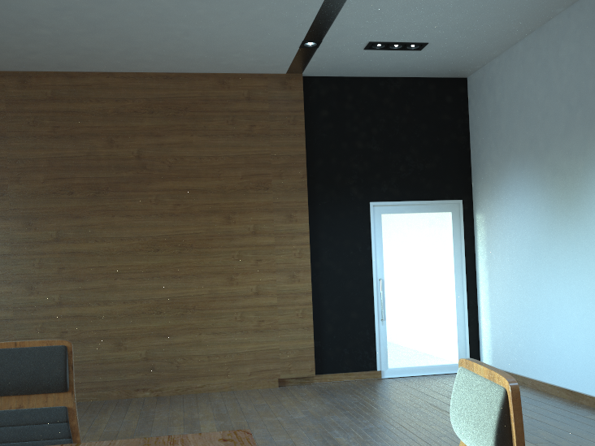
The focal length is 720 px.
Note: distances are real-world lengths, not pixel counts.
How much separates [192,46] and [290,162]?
182 cm

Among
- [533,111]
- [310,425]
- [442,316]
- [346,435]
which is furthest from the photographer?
[442,316]

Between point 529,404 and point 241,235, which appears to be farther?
point 241,235

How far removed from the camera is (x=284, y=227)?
8546 millimetres

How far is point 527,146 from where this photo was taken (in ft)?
24.9

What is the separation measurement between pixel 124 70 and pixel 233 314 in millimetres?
3049

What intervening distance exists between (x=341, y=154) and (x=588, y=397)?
13.1 feet

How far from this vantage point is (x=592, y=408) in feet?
20.9

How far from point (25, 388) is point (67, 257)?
18.2 ft

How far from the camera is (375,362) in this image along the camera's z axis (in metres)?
8.70

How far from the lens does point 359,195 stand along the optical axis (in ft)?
28.9

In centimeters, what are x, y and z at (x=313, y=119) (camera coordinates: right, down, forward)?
(19, -125, 880)

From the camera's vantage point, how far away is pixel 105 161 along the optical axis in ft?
27.1

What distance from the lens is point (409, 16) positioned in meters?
6.88

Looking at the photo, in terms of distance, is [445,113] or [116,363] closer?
[116,363]

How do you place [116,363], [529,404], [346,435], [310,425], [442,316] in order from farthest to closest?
1. [442,316]
2. [116,363]
3. [529,404]
4. [310,425]
5. [346,435]

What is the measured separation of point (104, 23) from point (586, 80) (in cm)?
443

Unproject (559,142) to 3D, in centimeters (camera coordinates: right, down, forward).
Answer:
(254, -78, 697)

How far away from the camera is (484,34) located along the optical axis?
7.49 m

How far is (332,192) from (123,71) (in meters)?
2.78

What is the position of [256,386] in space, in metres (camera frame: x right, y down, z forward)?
(-0.48, 1.90, 8.32)

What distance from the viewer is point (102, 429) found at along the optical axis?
21.3ft

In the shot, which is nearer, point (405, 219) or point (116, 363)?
point (116, 363)
